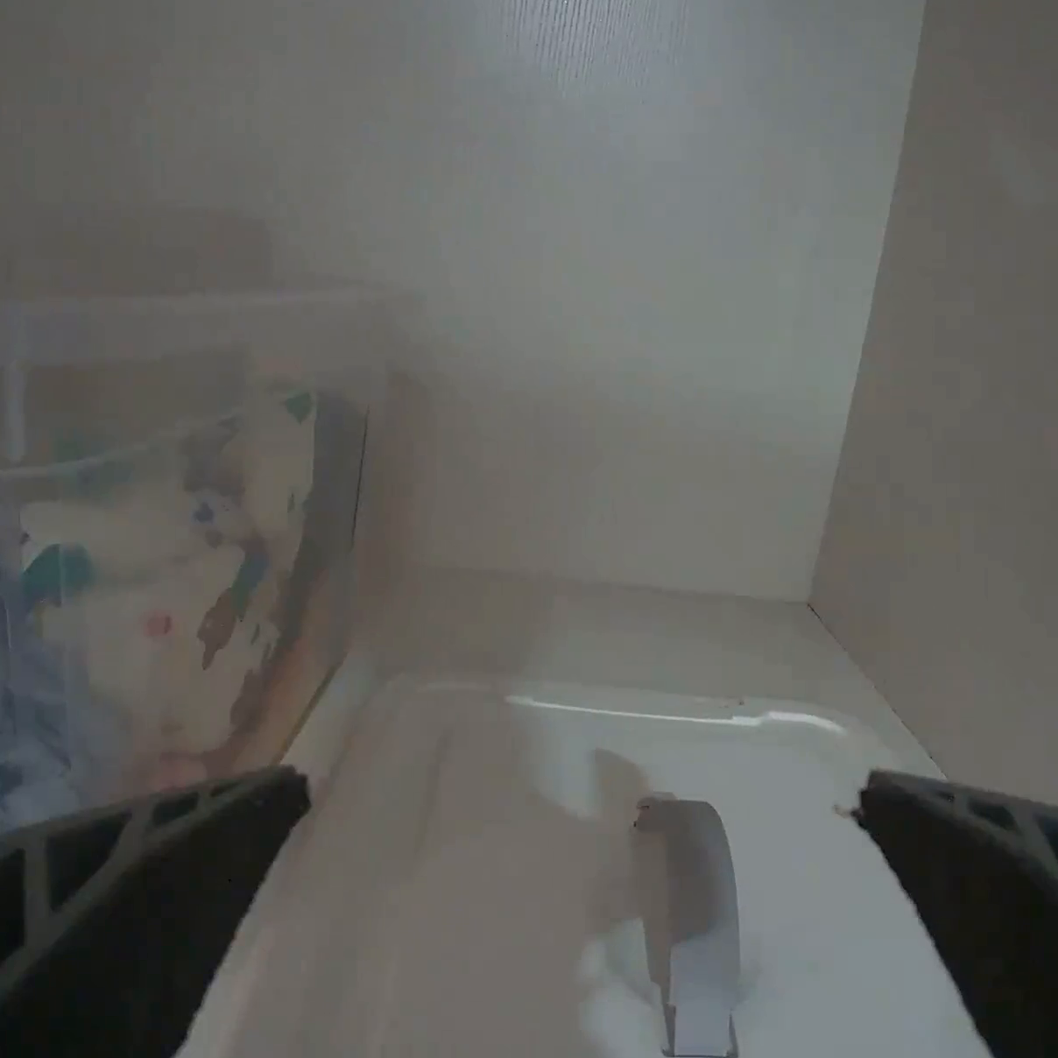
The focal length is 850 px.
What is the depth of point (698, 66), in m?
0.619
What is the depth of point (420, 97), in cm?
61.5
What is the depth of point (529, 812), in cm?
39.5
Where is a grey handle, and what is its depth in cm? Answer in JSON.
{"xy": [699, 864], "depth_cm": 30.7}
